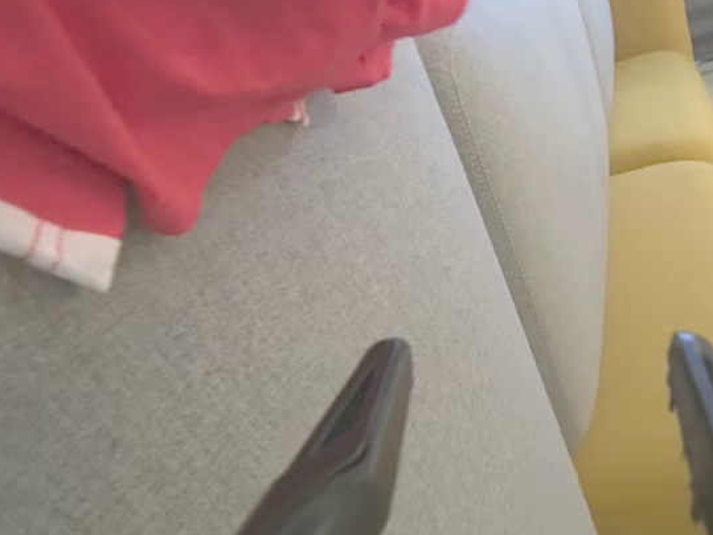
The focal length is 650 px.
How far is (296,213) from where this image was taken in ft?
0.80

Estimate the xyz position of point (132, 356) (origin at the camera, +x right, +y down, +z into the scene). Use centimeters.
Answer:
(-5.3, 2.2, 17.8)

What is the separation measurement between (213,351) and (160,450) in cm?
3.1

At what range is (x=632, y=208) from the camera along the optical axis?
141.5cm

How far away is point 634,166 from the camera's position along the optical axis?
1685mm

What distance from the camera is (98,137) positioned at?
153 mm

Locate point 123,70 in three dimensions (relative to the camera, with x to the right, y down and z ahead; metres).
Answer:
(-0.047, -0.041, 0.155)

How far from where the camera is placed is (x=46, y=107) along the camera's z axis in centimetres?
14.5

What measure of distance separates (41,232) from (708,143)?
1.82 m

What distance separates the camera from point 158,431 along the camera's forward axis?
180 mm

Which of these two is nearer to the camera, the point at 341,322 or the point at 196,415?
the point at 196,415

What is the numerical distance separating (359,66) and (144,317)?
0.11m

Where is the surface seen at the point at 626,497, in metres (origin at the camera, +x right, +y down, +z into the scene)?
(0.336, 0.294, 0.757)

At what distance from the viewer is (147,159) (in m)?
0.17

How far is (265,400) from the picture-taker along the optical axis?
0.21 meters

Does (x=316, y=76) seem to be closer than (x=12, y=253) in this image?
No

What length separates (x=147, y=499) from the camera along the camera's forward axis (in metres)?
0.17

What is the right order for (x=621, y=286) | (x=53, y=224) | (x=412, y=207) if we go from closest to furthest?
(x=53, y=224) → (x=412, y=207) → (x=621, y=286)

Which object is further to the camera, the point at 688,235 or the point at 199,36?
the point at 688,235

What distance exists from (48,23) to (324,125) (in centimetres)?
14.7

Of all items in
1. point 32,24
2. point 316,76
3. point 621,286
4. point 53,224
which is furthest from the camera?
point 621,286

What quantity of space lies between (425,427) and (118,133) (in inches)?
7.16

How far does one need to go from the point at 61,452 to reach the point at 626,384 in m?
0.89
